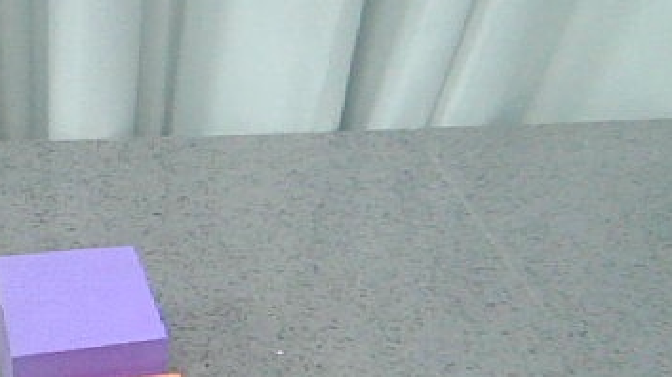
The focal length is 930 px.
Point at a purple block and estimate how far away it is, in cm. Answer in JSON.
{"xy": [79, 320], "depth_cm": 37.2}
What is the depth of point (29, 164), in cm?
55.0
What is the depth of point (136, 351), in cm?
37.3
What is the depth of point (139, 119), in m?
0.61
